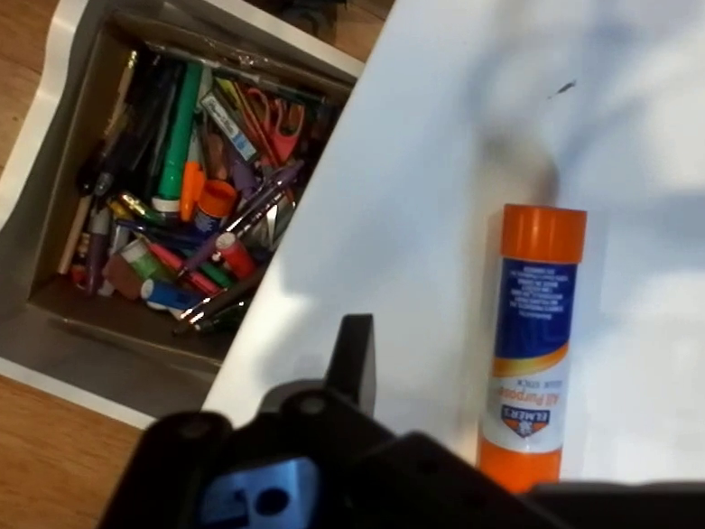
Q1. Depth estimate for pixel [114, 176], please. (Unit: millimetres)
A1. 550 millimetres

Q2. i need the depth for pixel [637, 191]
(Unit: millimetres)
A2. 223 millimetres

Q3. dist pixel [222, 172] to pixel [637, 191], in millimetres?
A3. 421 millimetres

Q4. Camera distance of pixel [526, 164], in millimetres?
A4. 222 millimetres

